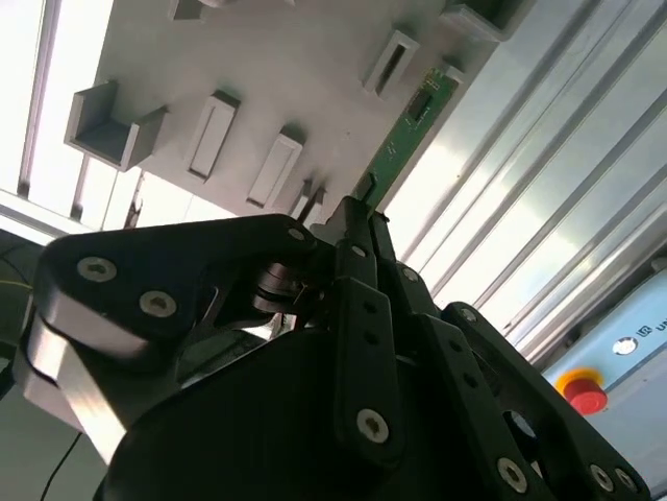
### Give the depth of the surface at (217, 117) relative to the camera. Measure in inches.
approx. 10.1 inches

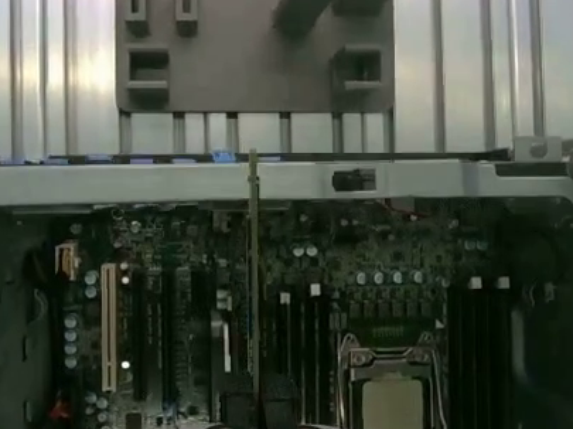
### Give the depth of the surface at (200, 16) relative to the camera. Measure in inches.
approx. 15.7 inches

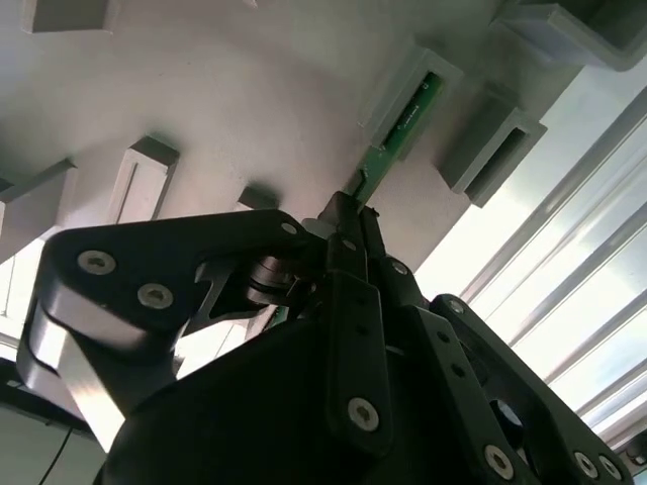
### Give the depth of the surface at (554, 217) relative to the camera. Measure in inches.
approx. 7.2 inches

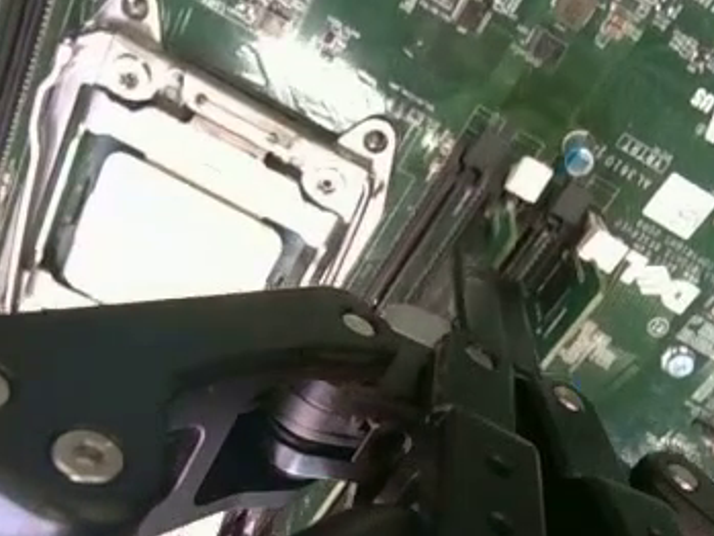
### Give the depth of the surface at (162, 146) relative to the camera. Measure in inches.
approx. 7.1 inches

